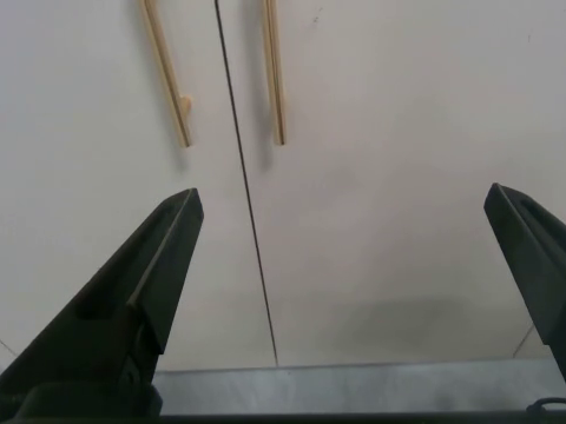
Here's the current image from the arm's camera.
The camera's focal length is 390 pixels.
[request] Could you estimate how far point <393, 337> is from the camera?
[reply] 593 millimetres
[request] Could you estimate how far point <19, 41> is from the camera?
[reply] 291 millimetres
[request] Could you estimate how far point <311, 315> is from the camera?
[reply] 547 millimetres
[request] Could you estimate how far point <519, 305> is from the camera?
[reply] 525 millimetres
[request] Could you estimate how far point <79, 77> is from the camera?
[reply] 308 millimetres
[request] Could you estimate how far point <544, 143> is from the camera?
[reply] 337 millimetres
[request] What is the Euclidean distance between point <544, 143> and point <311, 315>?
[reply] 361 millimetres
